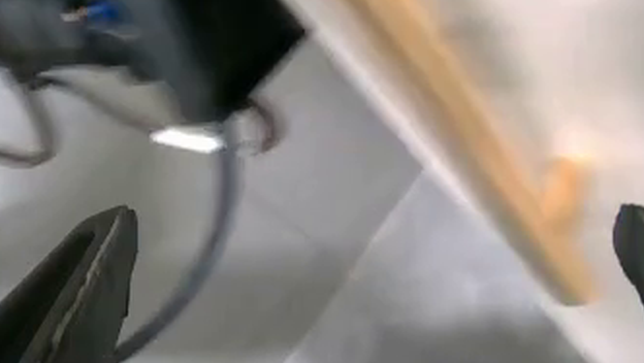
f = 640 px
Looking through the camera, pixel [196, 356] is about 35 inches away.
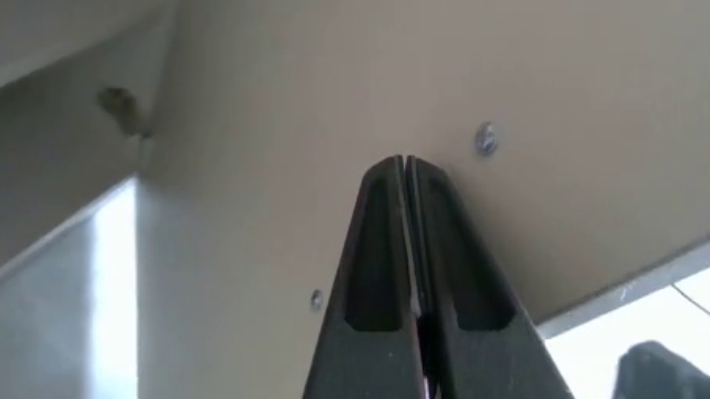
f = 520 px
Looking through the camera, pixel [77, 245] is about 29 inches away.
